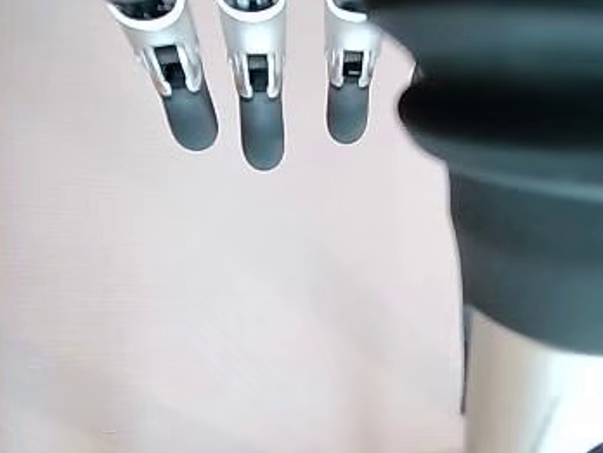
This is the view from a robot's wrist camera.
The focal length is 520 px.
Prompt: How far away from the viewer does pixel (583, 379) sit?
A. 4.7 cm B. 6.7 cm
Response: B.

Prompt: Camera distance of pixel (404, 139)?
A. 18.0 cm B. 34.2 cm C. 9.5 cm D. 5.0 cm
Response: B.

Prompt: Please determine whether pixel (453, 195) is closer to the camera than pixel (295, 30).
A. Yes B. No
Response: A.

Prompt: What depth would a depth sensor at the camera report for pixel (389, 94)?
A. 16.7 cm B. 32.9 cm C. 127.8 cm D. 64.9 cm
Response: B.

